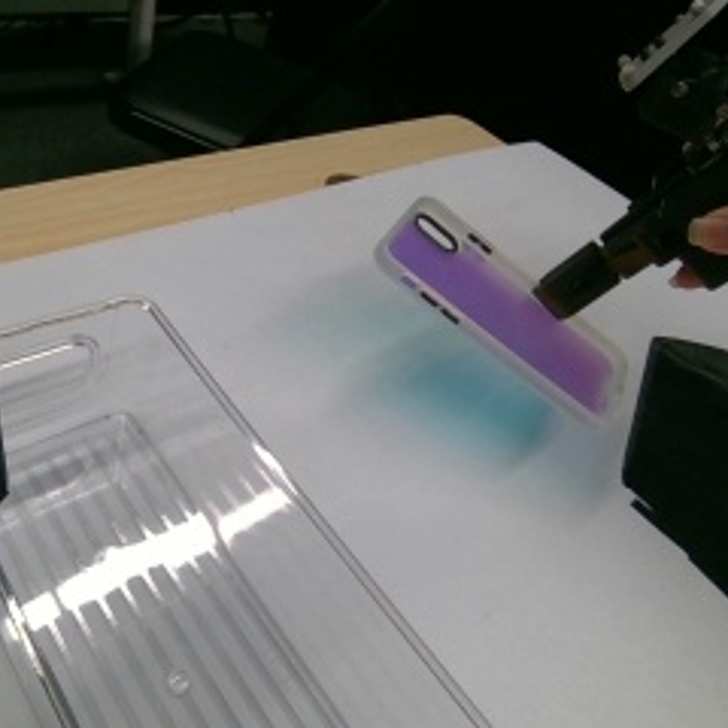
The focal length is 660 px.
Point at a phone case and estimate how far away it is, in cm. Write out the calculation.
Pixel: (435, 256)
Endpoints: (397, 225), (620, 393)
Apparent size = sqrt((620 - 397)^2 + (393 - 225)^2) = 279 px
Real size: about 14.8 cm
Depth = focal length * real size / apparent size = 660 * 14.8 / 279 = 35.0 cm
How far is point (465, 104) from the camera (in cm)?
120.6
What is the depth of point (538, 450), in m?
0.371
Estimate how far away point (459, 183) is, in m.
0.567
